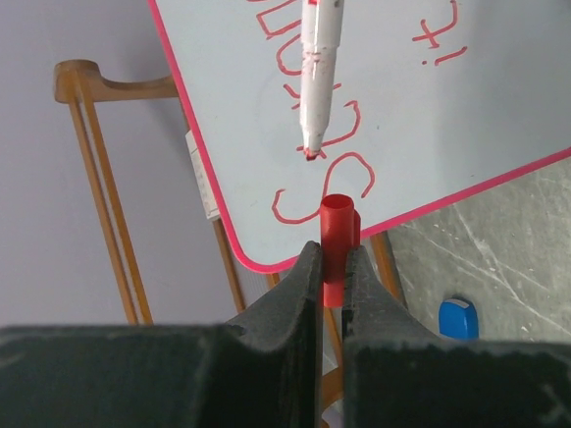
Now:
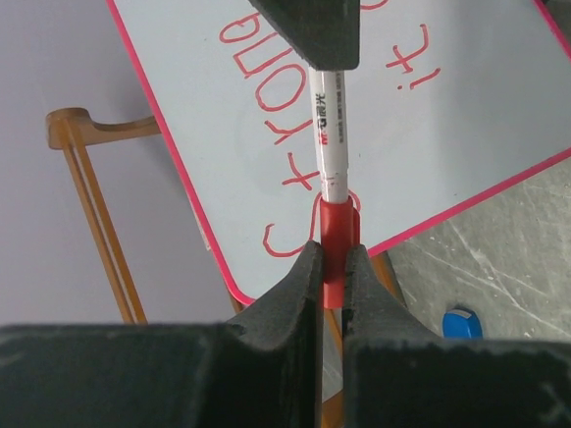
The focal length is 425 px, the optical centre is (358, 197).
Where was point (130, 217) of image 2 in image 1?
[131, 180]
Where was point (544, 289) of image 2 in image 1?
[546, 283]
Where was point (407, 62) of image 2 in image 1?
[434, 37]
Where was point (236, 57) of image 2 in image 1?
[260, 17]
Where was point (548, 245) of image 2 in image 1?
[555, 240]
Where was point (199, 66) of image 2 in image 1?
[220, 22]
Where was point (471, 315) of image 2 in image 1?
[469, 306]
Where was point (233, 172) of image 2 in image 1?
[247, 133]
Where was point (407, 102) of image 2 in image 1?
[430, 78]
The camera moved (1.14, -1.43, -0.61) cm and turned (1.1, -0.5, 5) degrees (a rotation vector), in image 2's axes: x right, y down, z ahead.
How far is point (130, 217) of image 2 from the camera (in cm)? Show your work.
Same point in image 1: (131, 180)
Lens distortion: small
Corrected for the turn = (131, 180) rotated by (-1.1, 0.5, -5) degrees = (136, 208)
Parallax in y = 208 − 217 = -9 px, too small to triangulate
Depth ≈ 64.5 cm
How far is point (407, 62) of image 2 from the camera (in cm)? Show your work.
Same point in image 1: (434, 37)
Lens distortion: small
Corrected for the turn = (434, 37) rotated by (-1.1, 0.5, -5) degrees = (423, 40)
Parallax in y = 40 − 62 = -22 px
Pixels from centre = 40 − 197 = -157 px
Depth = (focal length × move down − pixels from centre × move ahead) ÷ parallax = (425 × (-1.43) − (-157) × (-0.61)) ÷ (-22) = (-607.75 − 95.77) ÷ (-22) = -703.52 ÷ (-22) = 32.0 cm
